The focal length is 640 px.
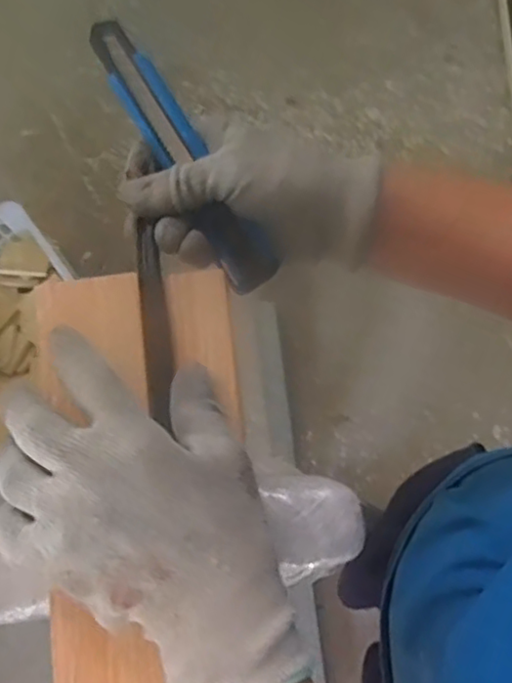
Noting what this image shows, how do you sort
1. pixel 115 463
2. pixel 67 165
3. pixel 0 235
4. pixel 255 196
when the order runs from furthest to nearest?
pixel 67 165 > pixel 0 235 > pixel 255 196 > pixel 115 463

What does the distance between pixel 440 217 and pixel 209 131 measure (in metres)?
1.17

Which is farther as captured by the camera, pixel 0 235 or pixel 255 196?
pixel 0 235

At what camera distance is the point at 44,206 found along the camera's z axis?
1.40 meters

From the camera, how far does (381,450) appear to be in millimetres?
1260

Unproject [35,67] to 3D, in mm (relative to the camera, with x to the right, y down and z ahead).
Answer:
(-513, -634, 1500)

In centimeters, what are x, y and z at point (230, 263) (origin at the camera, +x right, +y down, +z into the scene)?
(-1.5, -4.4, 36.5)

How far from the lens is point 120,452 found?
255mm

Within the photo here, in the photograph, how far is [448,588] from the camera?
0.41 metres

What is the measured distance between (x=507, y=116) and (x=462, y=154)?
0.12 metres

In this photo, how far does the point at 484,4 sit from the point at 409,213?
140.9 centimetres

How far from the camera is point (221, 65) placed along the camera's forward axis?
4.820 ft

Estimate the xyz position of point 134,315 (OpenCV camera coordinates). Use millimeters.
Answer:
(-63, -13, 329)

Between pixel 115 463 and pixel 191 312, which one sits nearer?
pixel 115 463

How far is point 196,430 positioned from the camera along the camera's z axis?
0.29 meters

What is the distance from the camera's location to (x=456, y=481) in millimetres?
498

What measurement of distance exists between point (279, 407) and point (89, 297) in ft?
3.21

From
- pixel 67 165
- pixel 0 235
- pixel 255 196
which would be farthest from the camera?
pixel 67 165

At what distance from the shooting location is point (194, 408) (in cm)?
30.1

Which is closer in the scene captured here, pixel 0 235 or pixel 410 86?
pixel 0 235

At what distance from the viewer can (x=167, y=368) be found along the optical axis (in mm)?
326

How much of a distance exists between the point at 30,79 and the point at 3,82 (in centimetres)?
6.5

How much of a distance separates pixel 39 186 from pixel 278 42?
0.63 meters
